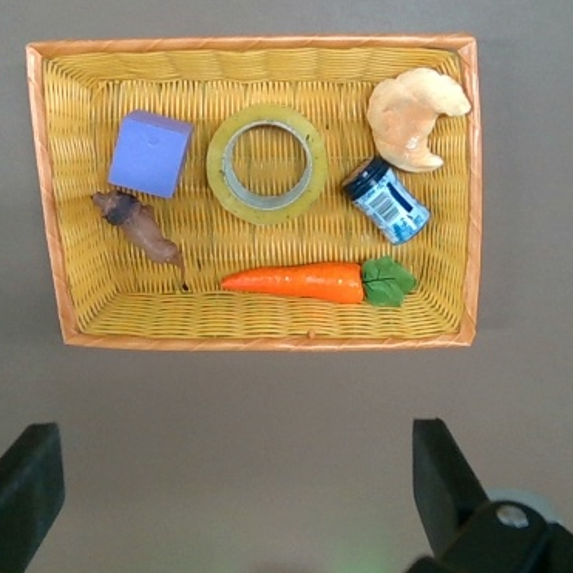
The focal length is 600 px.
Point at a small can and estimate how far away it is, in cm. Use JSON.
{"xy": [372, 187], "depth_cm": 55.2}
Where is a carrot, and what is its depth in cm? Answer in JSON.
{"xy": [328, 280], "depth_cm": 58.5}
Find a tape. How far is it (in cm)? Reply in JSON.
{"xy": [260, 209], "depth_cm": 55.8}
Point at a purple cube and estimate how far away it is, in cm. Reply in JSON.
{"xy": [153, 141], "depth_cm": 53.1}
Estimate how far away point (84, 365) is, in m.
0.64
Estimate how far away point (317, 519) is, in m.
0.67
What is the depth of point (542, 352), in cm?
62.2
